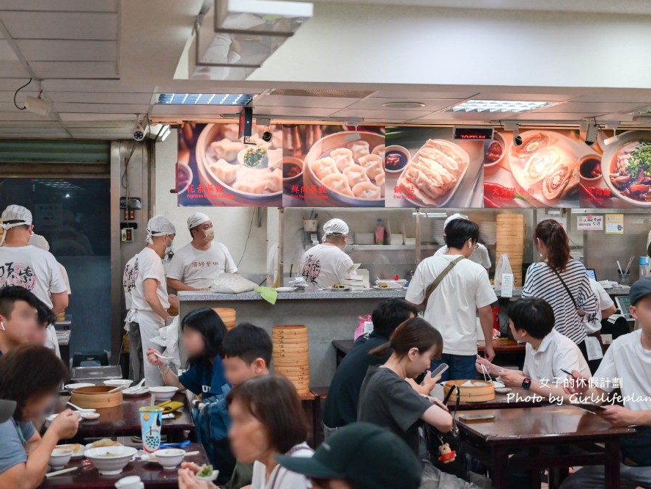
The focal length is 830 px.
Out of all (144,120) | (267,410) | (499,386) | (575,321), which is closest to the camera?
(267,410)

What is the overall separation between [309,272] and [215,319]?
3308 millimetres

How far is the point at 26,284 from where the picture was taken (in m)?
5.70

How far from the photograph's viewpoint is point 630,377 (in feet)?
13.3

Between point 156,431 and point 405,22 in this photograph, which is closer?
point 156,431

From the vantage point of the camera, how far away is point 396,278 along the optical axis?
8.87 m

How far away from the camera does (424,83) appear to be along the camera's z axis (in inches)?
206

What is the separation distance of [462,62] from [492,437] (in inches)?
98.2

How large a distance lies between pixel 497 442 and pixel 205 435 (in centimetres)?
136

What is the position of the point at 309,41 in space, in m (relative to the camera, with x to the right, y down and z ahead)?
(-0.10, -1.25, 5.09)

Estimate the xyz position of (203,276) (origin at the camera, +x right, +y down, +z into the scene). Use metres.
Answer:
(-1.13, 0.29, 7.63)

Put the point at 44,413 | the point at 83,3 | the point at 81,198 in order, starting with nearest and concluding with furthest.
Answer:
the point at 44,413, the point at 83,3, the point at 81,198

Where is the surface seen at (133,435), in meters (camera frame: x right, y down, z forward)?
(-0.95, 0.94, 4.10)

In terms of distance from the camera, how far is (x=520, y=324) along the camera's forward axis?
4.83 metres

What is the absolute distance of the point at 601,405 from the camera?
13.8 ft

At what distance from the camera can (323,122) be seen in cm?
830

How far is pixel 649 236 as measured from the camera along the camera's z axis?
27.9 feet

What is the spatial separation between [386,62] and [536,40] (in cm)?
98

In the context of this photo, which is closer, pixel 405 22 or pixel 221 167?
pixel 405 22

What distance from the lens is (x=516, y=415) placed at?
13.9 feet

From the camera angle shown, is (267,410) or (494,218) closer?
(267,410)

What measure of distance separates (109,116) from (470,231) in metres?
3.60

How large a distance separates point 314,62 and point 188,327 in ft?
6.04
